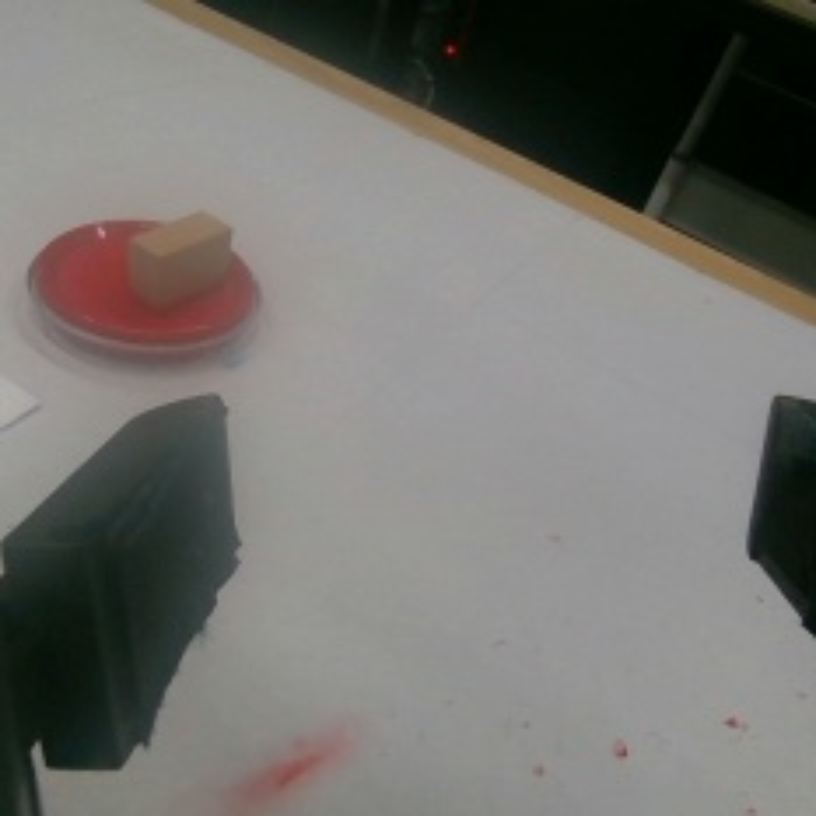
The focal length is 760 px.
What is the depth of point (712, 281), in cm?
44.6
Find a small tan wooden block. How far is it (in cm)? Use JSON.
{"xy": [183, 250], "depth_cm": 25.7}
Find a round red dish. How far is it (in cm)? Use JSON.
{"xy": [85, 299], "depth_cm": 26.0}
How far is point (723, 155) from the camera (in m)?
1.649
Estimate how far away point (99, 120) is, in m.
0.389
